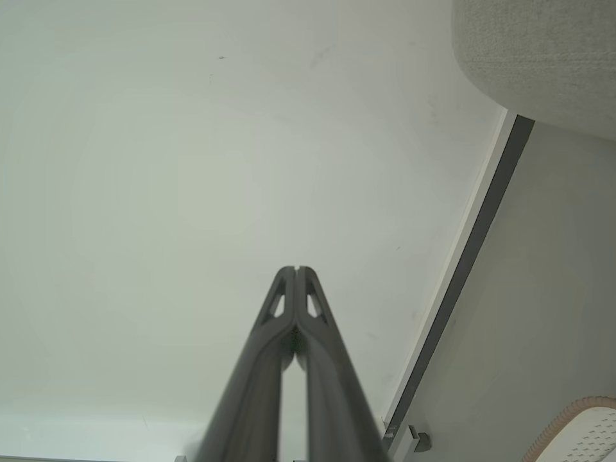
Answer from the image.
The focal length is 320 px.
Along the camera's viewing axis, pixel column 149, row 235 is 24.7 inches out.
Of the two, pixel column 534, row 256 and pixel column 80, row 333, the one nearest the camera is pixel column 534, row 256.
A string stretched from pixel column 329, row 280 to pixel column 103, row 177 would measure 19.5 inches.
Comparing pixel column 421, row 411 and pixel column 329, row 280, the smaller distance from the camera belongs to pixel column 329, row 280.
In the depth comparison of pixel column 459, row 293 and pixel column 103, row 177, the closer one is pixel column 103, row 177.
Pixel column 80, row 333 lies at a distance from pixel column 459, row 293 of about 36.1 inches.
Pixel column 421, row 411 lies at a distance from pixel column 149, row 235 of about 33.0 inches.
